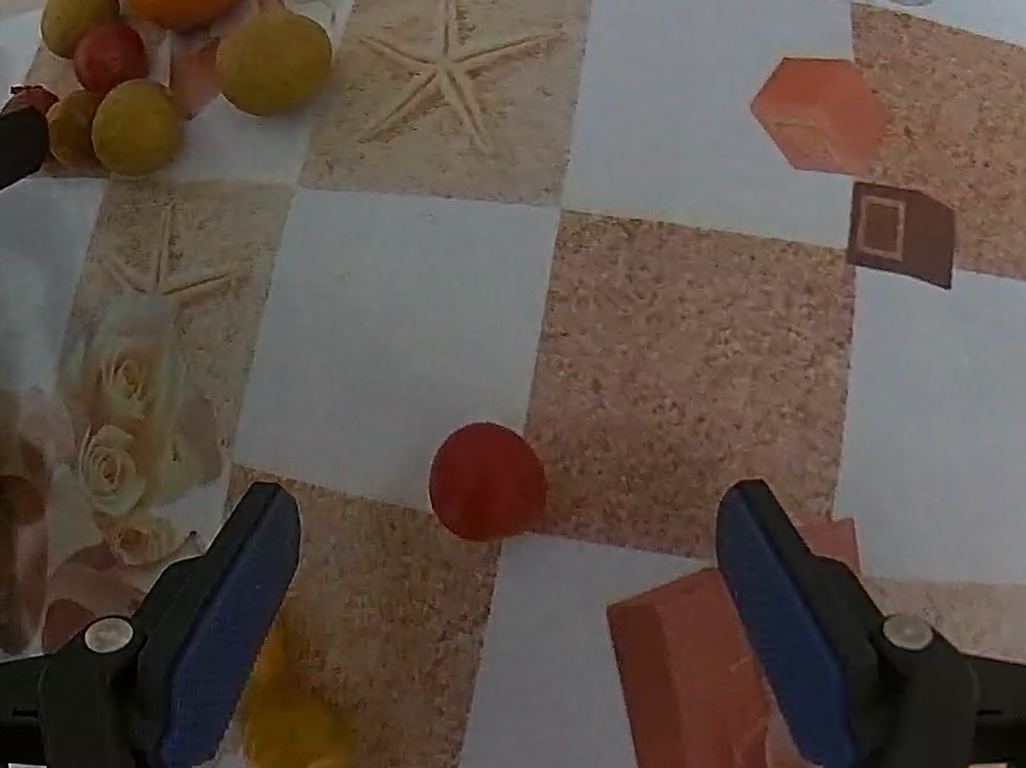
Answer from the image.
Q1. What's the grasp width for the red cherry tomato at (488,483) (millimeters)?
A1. 21 millimeters

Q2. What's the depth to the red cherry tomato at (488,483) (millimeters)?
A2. 119 millimeters

